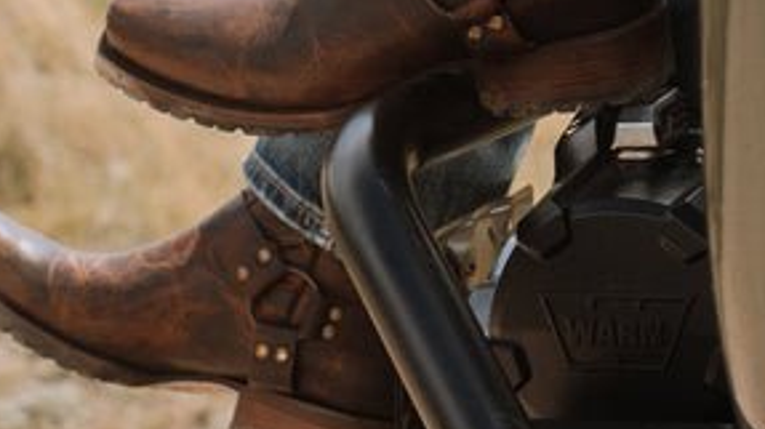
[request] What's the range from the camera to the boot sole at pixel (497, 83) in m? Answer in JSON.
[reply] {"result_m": 1.67}
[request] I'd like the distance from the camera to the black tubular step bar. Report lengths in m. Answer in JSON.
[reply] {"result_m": 1.56}
